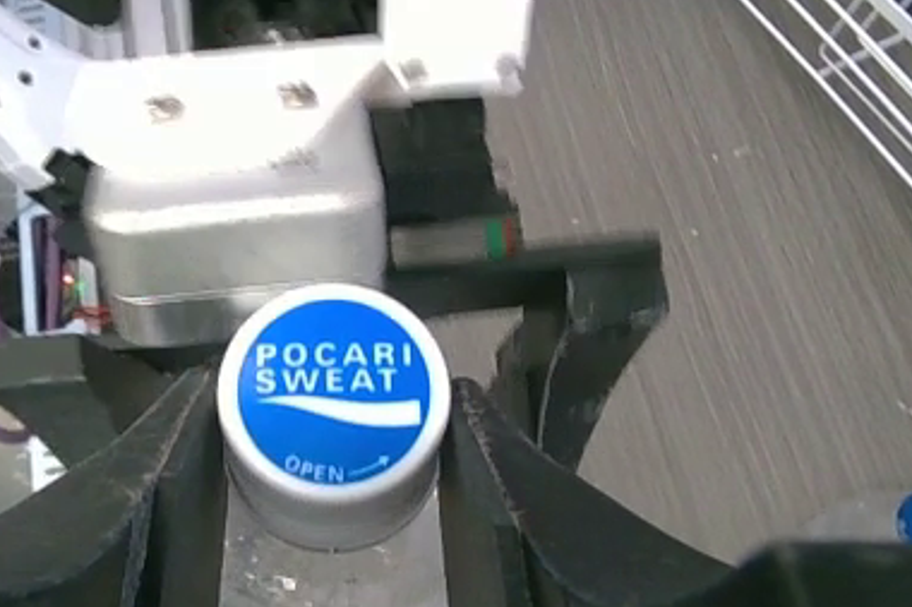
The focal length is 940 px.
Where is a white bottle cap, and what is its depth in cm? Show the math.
Position in the image: (334, 375)
Edge pixels: (309, 545), (352, 287)
Size in pixels = √((352 - 309)² + (545 - 287)²) = 262 px
Actual size ≈ 3.5 cm
Depth = focal length × actual size / size in pixels = 940 × 3.5 / 262 = 12.6 cm
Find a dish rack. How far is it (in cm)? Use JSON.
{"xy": [906, 106], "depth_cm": 59.4}
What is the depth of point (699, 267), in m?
0.569
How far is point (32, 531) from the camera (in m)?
0.082
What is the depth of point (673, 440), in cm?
53.1
